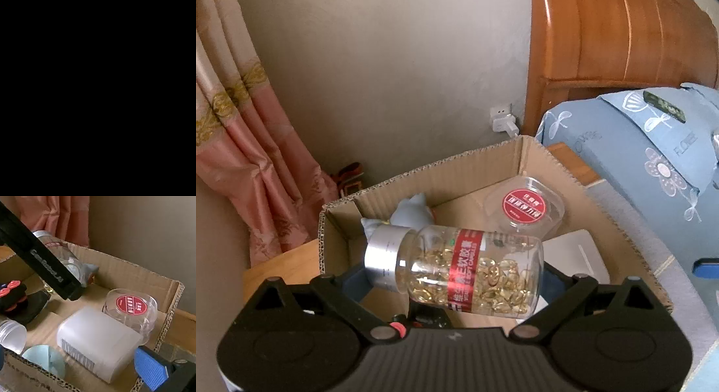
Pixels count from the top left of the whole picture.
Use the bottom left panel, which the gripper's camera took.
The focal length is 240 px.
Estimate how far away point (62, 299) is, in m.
0.383
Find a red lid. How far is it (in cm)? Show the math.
Pixel: (131, 309)
Edge pixels: (115, 300), (147, 309)
Apparent span = sqrt((147 - 115)**2 + (309 - 300)**2) = 33 px
Physical span ~ 4.6 cm
Distance from the camera = focal length * physical span / apparent span = 240 * 4.6 / 33 = 33.5 cm
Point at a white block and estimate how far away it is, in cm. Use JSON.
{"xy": [97, 342], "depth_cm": 25.5}
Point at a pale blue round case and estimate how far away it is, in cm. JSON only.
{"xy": [46, 359], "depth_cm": 24.9}
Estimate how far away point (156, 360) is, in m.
0.112
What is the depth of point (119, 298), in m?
0.330
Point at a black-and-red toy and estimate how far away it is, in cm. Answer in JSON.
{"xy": [7, 297], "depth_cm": 31.2}
